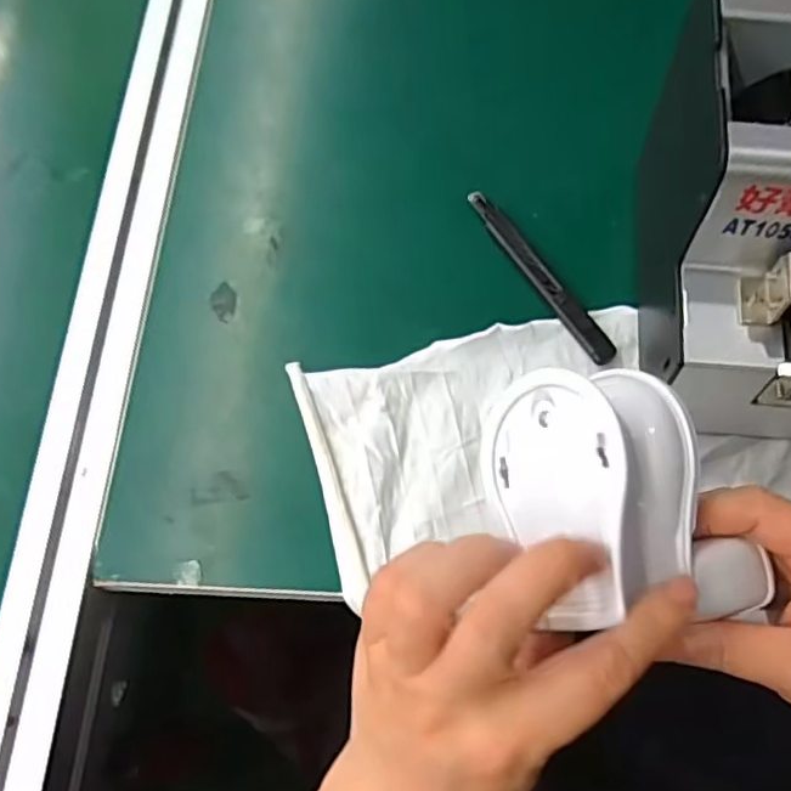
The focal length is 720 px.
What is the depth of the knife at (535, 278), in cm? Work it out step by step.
Edge pixels: (470, 192), (613, 364)
Real size across the line of sight ≈ 13.7 cm
Size in pixels = √((613 − 470)² + (364 − 192)²) = 224 px
Depth = focal length × real size ÷ size in pixels = 720 × 13.7 ÷ 224 = 44.0 cm
